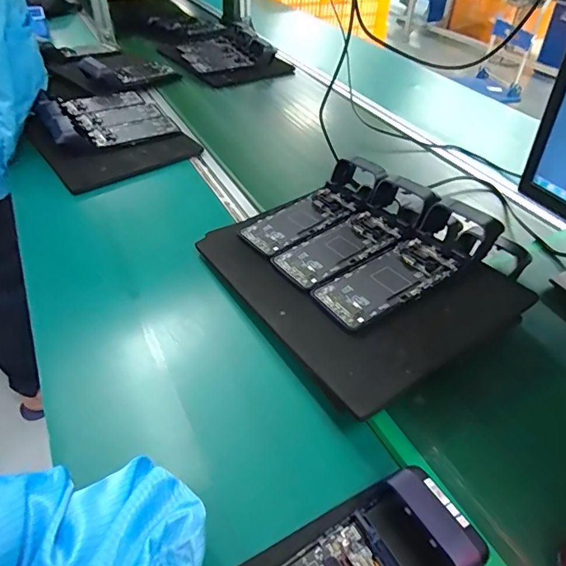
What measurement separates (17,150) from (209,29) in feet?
2.883

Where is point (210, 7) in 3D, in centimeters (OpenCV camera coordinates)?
(-24.3, -92.1, 149.1)

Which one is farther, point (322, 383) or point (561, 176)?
point (561, 176)

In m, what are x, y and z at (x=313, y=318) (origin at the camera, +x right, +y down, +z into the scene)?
(0.033, 0.038, 0.475)

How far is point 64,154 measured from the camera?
740mm

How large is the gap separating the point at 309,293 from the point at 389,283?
3.47 inches

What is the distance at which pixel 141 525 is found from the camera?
0.293 meters

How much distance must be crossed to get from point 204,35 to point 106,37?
0.289m

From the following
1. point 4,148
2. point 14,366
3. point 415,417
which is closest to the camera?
point 415,417

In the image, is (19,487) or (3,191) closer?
(19,487)

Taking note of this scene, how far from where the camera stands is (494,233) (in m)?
0.503

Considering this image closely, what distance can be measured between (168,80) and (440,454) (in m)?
1.005

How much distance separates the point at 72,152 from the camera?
0.751 meters

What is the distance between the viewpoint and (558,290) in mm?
571

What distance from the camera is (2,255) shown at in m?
0.893

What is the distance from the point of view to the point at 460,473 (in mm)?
392

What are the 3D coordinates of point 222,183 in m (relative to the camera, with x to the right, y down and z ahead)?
(-0.118, -0.194, 0.871)

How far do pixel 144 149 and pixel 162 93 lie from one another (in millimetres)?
313

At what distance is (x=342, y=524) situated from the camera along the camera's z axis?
0.351m

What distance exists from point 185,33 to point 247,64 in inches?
13.16

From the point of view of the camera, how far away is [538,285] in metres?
0.571

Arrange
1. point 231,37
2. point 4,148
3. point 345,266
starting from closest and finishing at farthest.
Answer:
1. point 345,266
2. point 4,148
3. point 231,37

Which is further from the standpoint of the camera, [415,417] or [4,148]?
[4,148]
